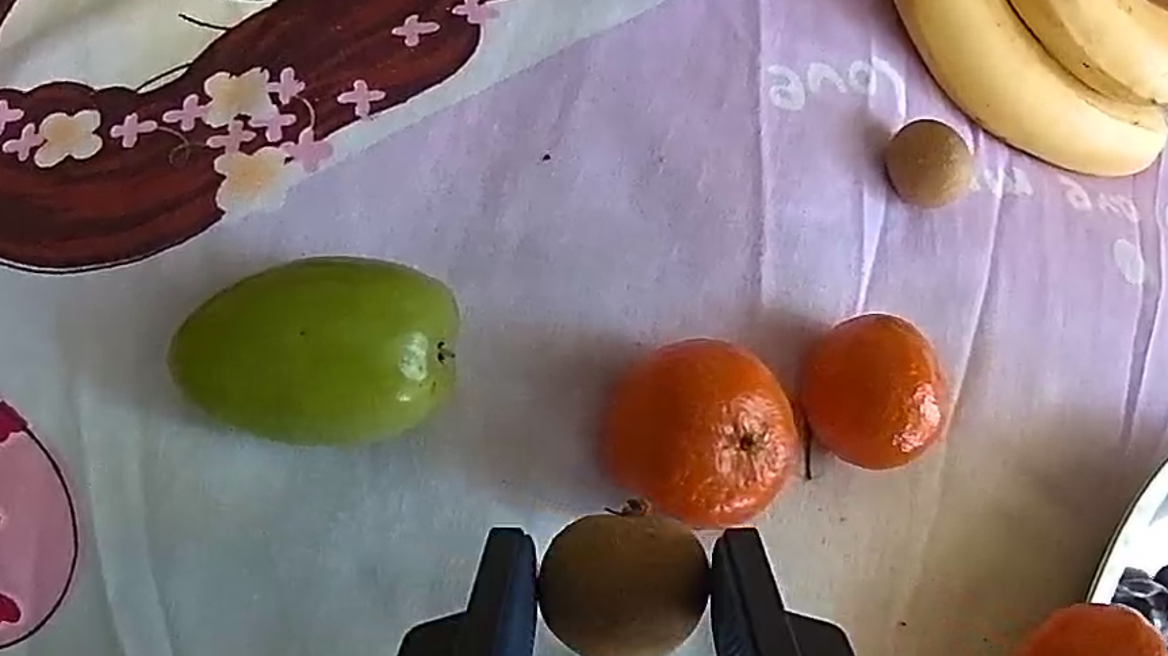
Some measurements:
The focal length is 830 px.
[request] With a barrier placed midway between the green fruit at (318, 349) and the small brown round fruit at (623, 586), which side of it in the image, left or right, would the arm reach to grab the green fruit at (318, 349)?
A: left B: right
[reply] A
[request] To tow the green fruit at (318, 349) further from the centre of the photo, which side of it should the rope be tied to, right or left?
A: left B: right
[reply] A
